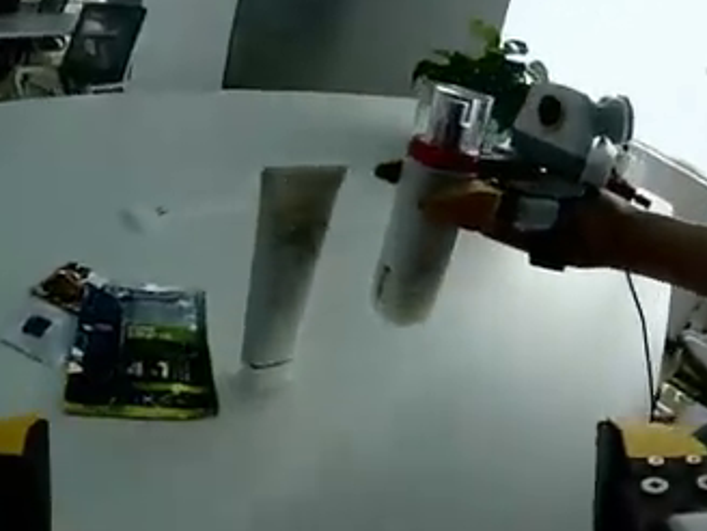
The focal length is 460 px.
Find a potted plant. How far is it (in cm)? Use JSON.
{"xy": [475, 63], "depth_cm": 102.9}
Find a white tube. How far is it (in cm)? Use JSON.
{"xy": [287, 262], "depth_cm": 28.5}
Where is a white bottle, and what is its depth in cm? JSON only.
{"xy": [414, 244], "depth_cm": 28.5}
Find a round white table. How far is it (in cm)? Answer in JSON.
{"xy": [492, 439], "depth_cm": 33.7}
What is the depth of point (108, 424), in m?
0.270
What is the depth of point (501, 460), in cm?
31.6
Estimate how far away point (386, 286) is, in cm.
30.4
